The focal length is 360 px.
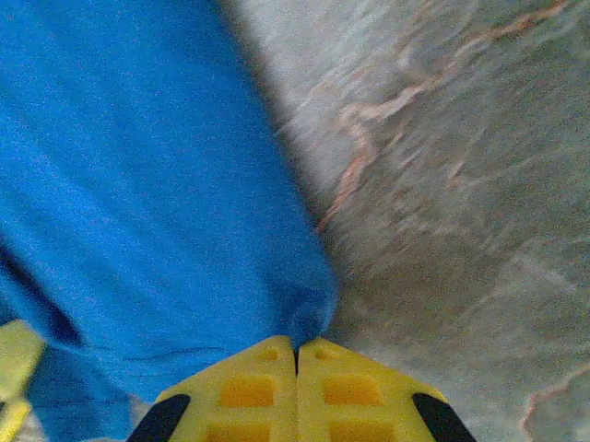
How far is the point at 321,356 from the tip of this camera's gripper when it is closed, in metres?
0.014

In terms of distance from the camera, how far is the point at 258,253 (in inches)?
3.61

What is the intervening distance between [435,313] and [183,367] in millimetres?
99

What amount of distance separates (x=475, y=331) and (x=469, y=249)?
22 mm

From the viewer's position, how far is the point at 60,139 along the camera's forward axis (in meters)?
0.103

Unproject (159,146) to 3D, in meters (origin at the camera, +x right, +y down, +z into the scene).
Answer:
(-0.034, -0.017, 0.088)

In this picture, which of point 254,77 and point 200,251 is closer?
point 254,77

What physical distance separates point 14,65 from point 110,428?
17.9 centimetres

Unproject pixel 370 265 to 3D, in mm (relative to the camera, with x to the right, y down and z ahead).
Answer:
(16, 11, 82)

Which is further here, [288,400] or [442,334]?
[442,334]

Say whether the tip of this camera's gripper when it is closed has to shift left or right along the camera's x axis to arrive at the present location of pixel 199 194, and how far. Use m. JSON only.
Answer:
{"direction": "left", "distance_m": 0.025}

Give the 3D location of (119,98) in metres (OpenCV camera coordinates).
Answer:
(-0.043, -0.029, 0.086)

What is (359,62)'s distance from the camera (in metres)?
0.061

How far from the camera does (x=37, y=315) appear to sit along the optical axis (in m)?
0.161

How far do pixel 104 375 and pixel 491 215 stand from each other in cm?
18.7

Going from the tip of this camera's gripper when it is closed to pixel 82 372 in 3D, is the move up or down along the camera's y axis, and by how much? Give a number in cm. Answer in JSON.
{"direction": "down", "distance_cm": 4.5}

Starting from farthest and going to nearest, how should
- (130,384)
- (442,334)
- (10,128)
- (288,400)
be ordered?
(130,384)
(10,128)
(442,334)
(288,400)

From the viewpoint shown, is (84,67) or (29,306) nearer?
(84,67)

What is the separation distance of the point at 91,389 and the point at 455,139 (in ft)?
0.688

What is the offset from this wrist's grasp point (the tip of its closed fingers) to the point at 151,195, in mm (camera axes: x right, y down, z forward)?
(-41, -41, 5)

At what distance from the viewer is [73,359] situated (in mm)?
183

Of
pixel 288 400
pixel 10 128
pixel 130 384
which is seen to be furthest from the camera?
pixel 130 384

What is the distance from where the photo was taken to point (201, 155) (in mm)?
84

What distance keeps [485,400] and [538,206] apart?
0.054m

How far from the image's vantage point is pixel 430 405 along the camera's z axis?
5.9 cm

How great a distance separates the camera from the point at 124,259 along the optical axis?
0.394 feet

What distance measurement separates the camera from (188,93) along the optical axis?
77 mm
